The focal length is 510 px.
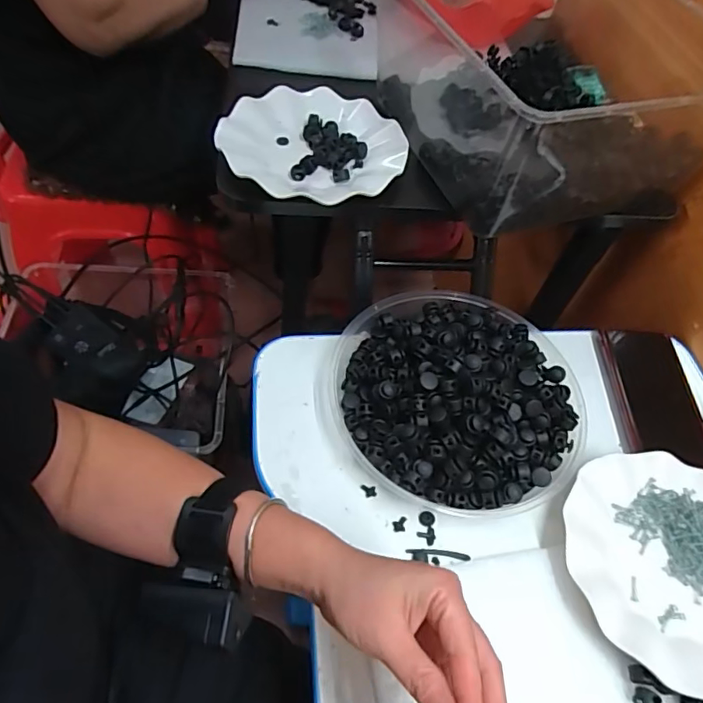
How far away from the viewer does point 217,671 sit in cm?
43.3

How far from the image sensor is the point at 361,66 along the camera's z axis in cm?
65.1

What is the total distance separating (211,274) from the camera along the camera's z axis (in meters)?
0.793

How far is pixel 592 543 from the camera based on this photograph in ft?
1.367

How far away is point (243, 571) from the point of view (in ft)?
1.079

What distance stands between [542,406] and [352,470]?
0.591 ft

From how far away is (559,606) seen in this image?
1.308 feet

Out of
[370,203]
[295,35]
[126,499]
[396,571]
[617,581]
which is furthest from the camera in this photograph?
[295,35]

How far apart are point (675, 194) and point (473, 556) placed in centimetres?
46.7

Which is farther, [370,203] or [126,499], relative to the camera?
[370,203]

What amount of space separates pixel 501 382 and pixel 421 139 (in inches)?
11.30

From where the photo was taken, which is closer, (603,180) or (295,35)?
(603,180)

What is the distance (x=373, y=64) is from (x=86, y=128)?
0.430 m

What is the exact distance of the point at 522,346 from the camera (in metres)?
0.499

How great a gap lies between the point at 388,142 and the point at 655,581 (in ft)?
1.549

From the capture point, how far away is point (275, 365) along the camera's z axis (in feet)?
1.670

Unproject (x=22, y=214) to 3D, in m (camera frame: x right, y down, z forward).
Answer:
(-0.563, -0.235, 0.877)

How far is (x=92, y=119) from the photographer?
74.2 cm

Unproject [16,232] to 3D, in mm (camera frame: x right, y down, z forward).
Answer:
(-583, -208, 893)

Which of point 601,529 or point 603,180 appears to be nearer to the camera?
point 601,529

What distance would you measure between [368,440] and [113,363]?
424 millimetres

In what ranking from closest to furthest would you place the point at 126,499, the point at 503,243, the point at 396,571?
the point at 396,571 < the point at 126,499 < the point at 503,243

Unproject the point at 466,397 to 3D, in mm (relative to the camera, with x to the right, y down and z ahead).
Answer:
(99, 40, 438)
